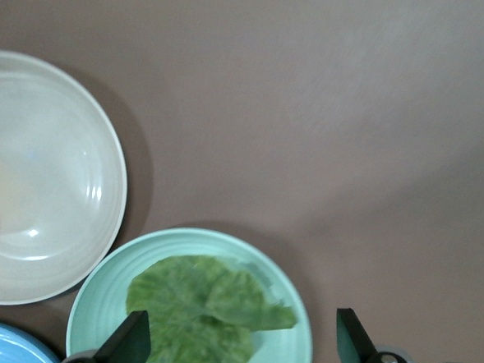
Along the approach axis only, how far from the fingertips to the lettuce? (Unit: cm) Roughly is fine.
about 9cm
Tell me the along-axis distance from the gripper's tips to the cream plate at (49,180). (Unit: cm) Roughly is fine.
about 11cm
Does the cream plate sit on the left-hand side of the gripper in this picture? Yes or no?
yes
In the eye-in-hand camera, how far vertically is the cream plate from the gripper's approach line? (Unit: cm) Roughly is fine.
up by 6cm
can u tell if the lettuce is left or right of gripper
left
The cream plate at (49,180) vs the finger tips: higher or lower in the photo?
higher
